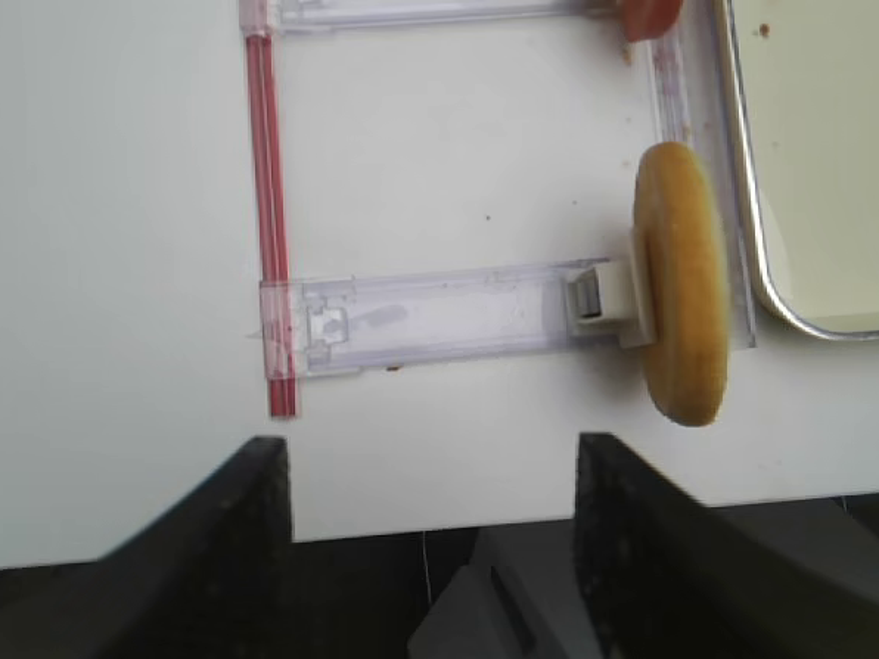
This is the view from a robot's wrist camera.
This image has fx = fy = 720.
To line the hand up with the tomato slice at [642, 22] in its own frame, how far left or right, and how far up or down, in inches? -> right: 3.1 in, up: 2.9 in
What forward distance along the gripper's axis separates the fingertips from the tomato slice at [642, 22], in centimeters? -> 18.7 cm
